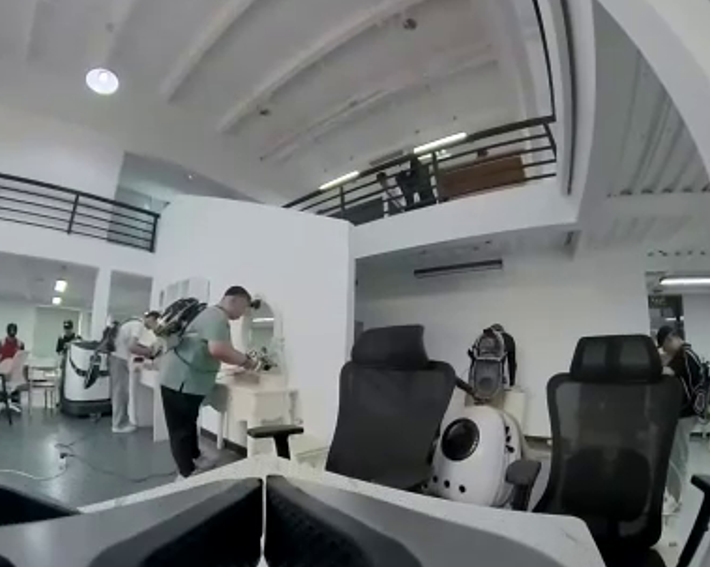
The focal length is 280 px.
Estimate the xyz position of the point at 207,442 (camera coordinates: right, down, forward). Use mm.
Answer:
(-1445, 1621, 2312)

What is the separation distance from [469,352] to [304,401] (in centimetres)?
205.2

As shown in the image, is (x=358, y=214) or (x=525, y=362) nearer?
(x=525, y=362)

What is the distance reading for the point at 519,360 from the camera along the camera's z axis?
11.179ft

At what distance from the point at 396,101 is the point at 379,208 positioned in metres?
2.84

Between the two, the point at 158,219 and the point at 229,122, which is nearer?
the point at 158,219

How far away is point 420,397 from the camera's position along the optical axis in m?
0.98

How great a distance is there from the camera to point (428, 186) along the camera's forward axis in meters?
3.67

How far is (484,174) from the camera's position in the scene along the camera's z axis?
3.35 meters

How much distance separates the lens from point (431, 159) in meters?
3.65

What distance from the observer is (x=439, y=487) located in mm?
951

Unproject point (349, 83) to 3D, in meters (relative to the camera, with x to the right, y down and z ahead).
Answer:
(0.093, -3.693, 4.988)

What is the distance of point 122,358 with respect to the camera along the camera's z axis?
7.943 ft

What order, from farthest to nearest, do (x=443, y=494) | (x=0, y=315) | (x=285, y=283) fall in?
(x=0, y=315) > (x=285, y=283) > (x=443, y=494)

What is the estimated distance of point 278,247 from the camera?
2.46 meters

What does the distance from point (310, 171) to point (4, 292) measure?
24.824 ft

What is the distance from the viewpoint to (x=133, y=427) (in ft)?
7.61

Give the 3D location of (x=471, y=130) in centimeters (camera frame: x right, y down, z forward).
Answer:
(244.3, -309.7, 573.7)

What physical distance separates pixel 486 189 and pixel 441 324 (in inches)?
70.83

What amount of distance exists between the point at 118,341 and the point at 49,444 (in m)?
1.39

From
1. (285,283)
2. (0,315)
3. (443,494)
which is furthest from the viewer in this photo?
(0,315)

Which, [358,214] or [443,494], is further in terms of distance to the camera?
[358,214]

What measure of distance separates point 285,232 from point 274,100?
4.24 m
